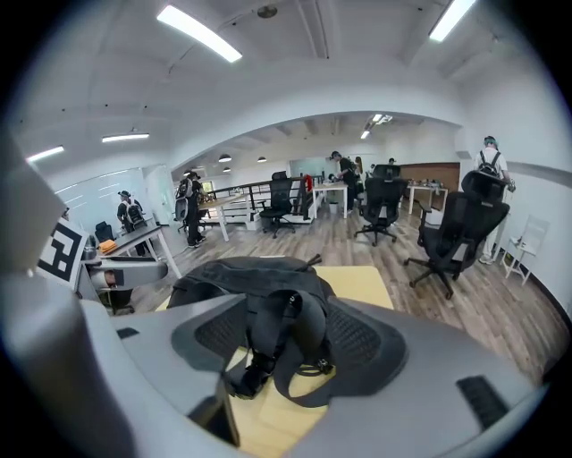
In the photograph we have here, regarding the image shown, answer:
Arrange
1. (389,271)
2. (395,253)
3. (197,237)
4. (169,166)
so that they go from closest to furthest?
(389,271) < (395,253) < (197,237) < (169,166)

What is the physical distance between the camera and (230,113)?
243.9 centimetres

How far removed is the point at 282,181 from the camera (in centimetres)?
255.2

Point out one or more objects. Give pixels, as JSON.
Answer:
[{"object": "padded shoulder strap", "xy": [288, 335]}]

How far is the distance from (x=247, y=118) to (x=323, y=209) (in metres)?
3.101

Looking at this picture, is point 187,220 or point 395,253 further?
point 187,220

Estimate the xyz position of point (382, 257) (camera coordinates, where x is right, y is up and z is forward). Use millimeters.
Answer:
(1215, -345, 1521)

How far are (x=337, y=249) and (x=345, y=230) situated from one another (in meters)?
0.717

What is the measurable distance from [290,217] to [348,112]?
97.32 inches

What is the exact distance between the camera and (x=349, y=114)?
1.897m

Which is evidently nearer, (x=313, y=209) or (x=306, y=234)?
(x=306, y=234)

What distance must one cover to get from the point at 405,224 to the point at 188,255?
4422 mm

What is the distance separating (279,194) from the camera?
262.1 centimetres

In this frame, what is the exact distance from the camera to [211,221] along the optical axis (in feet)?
12.752

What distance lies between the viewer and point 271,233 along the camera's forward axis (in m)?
2.683

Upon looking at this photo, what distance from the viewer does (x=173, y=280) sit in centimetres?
158.1

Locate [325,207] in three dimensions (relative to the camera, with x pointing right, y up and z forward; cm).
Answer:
(120.8, 75.1, 419.4)

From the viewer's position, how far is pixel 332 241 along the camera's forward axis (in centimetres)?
206.8
